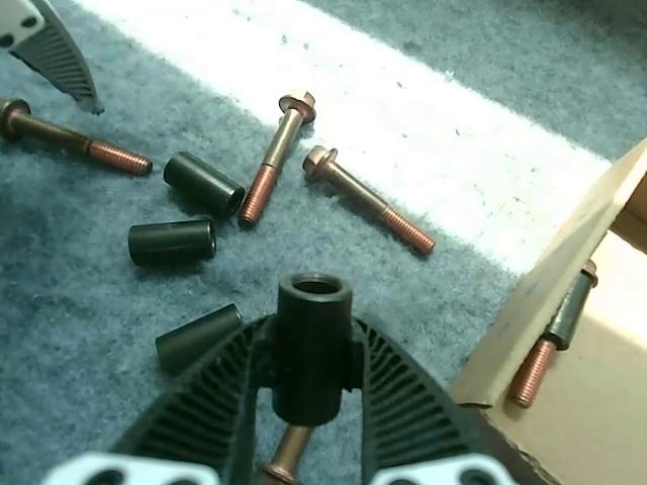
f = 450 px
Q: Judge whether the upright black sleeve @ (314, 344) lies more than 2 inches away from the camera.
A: yes
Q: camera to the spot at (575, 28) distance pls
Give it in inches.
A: 11.6 inches
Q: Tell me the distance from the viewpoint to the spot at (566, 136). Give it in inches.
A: 10.2 inches
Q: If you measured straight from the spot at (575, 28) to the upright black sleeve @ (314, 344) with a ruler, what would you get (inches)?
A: 11.4 inches
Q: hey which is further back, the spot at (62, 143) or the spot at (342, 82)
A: the spot at (342, 82)
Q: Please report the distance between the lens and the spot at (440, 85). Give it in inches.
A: 10.3 inches
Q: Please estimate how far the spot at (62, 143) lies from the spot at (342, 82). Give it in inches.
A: 5.7 inches
